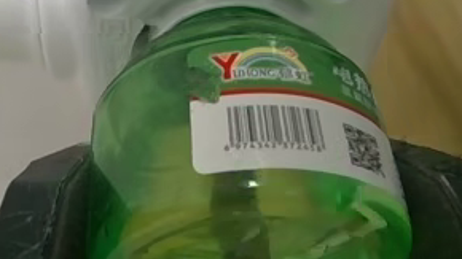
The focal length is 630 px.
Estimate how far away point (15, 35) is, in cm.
10.8
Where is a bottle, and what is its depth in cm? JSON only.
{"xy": [249, 205], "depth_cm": 6.9}
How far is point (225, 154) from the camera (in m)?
0.07
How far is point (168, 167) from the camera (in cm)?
7.2
